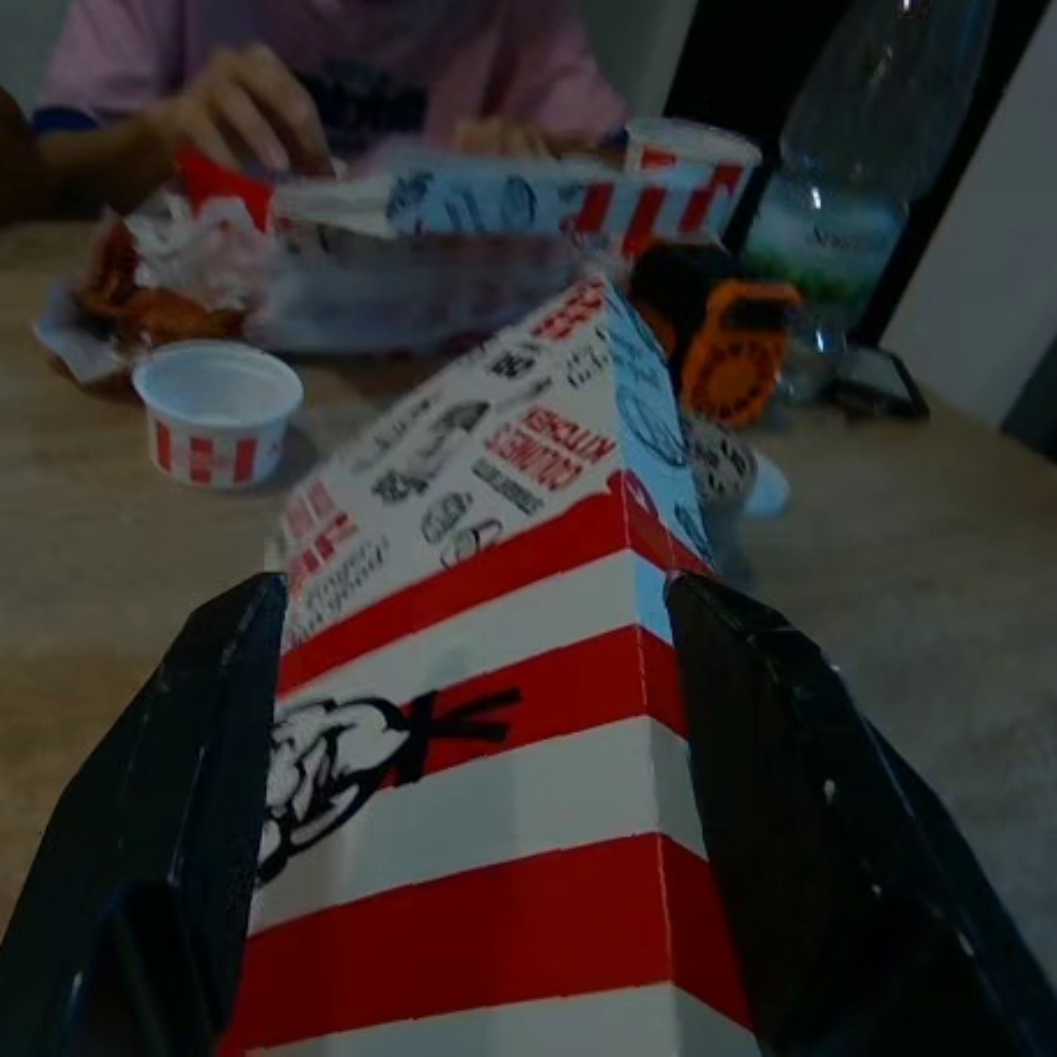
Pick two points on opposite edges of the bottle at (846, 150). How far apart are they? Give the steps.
Physical size ≈ 8.8 cm
Edge pixels: (787, 122), (929, 189)
Size in the image = sqrt((929 - 787)^2 + (189 - 122)^2) = 157 px
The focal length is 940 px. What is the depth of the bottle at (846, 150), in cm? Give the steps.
Depth = focal length * physical size / size in the image = 940 * 8.8 / 157 = 52.7 cm
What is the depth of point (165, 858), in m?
0.07
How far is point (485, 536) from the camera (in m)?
0.18
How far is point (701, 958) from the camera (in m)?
0.10
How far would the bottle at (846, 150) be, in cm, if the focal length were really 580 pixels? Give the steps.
Depth = focal length * physical size / size in the image = 580 * 8.8 / 157 = 32.5 cm
